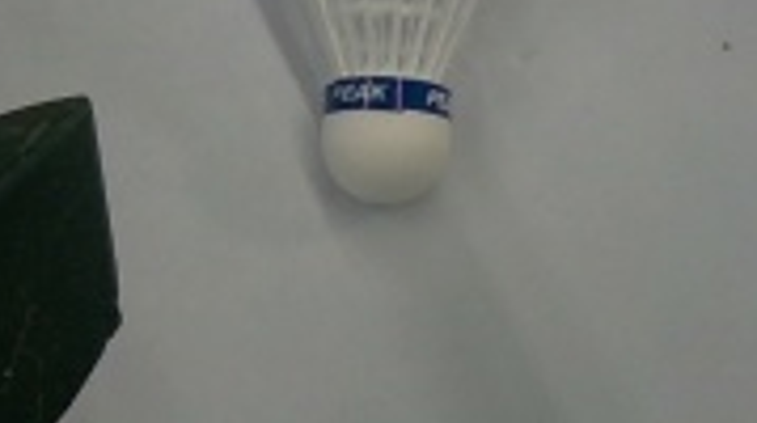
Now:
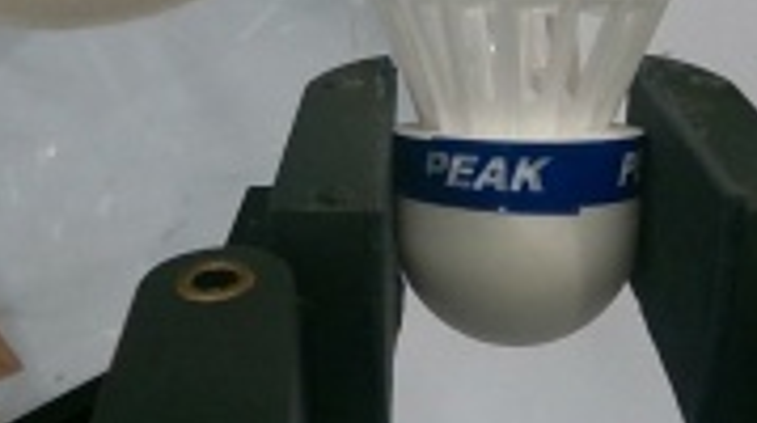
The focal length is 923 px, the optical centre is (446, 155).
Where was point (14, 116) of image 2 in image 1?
out of view
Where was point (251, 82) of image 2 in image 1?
out of view
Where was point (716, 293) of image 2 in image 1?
on the gripper
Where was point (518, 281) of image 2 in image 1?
moved
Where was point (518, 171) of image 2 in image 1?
moved
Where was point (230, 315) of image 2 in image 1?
on the gripper
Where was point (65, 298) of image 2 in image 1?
out of view
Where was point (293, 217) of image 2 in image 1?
on the gripper
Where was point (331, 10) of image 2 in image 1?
out of view
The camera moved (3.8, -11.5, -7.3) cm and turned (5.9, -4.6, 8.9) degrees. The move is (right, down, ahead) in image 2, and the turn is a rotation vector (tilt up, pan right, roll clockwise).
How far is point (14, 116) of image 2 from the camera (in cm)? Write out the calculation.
Match in image 1: out of view, so can't triangulate
Estimated depth ≈ 37.7 cm
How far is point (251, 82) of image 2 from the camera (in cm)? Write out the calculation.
Match in image 1: out of view, so can't triangulate
Estimated depth ≈ 37.6 cm
